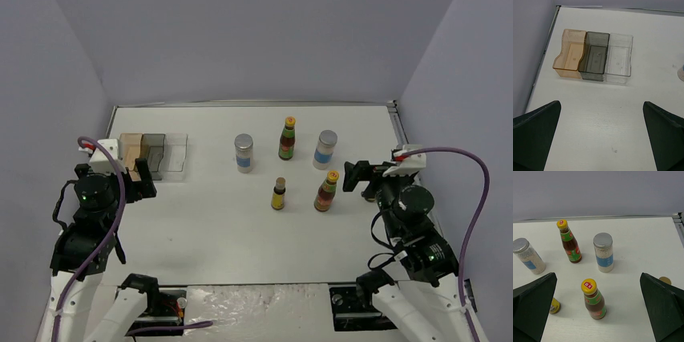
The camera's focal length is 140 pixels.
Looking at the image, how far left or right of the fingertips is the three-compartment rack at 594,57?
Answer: 0.043 meters left
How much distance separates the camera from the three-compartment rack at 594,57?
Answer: 0.515 meters
